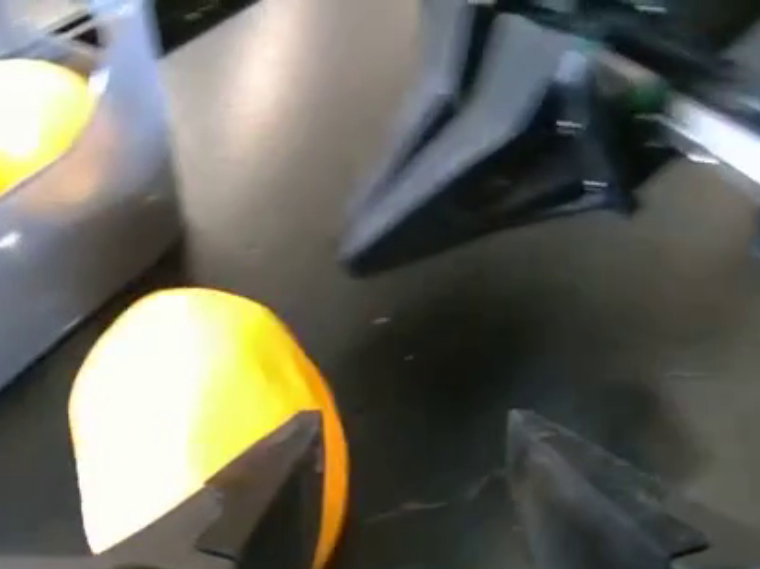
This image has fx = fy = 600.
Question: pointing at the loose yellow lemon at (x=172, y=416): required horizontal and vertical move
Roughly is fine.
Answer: left by 0.05 m, then up by 0.00 m

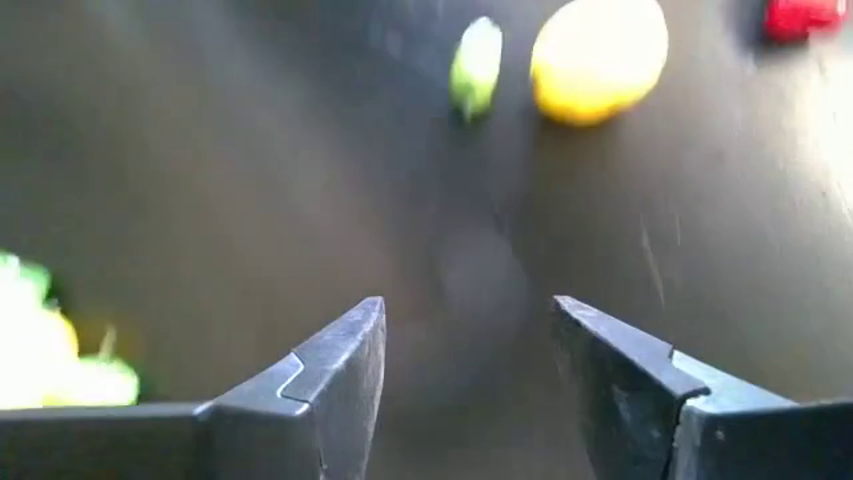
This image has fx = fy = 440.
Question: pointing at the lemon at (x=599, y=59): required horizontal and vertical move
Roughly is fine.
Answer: right by 0.06 m, then up by 0.06 m

